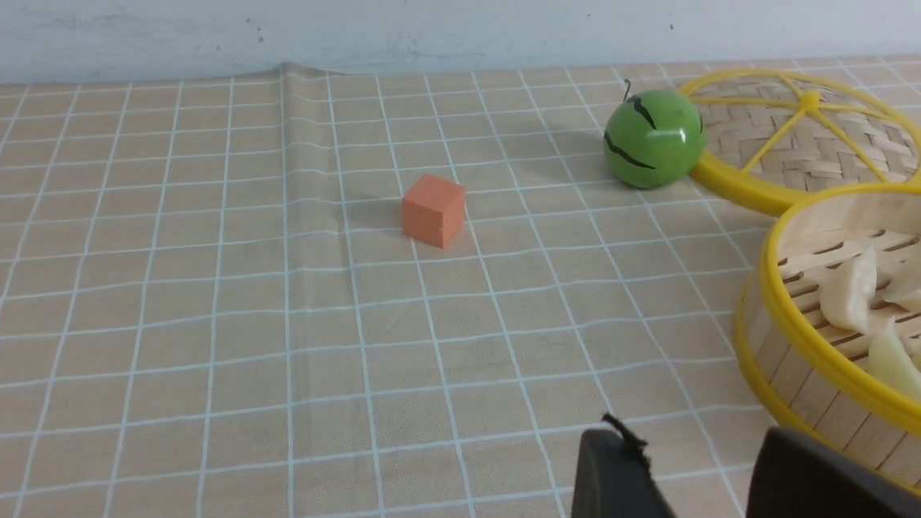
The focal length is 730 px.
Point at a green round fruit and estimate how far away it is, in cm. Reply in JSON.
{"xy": [653, 138], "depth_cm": 55.0}
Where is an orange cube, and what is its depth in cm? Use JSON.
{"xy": [435, 198], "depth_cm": 51.9}
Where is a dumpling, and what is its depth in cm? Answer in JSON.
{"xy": [847, 293], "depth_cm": 44.5}
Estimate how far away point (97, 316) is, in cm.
48.7
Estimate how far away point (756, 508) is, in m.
0.110
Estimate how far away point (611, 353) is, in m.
0.466
